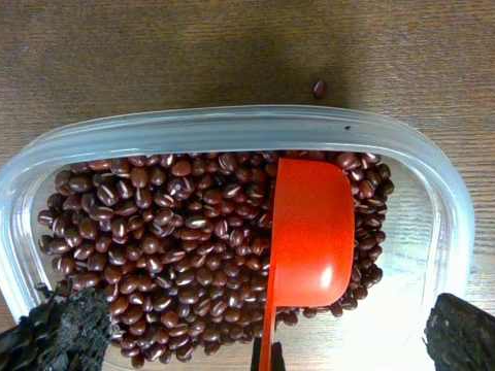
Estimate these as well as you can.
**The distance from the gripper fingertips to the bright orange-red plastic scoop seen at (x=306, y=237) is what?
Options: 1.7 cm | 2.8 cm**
2.8 cm

